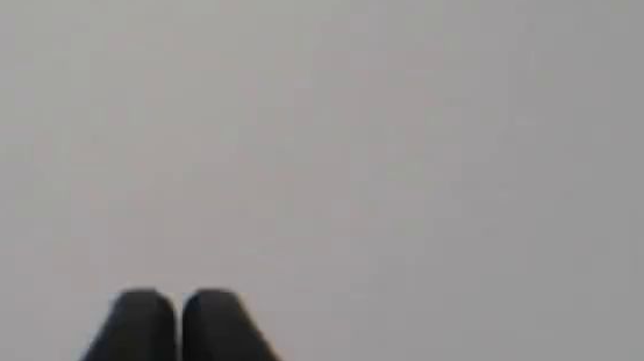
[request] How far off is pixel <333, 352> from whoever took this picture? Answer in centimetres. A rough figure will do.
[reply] I'd say 27 cm.
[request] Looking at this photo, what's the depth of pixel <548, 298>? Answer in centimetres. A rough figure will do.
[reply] The depth is 28 cm.
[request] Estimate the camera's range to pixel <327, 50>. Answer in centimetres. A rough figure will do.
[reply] 29 cm or so.
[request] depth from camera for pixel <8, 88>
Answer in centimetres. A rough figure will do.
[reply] About 27 cm from the camera.
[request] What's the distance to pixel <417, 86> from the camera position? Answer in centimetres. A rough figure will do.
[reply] Depth: 29 cm.
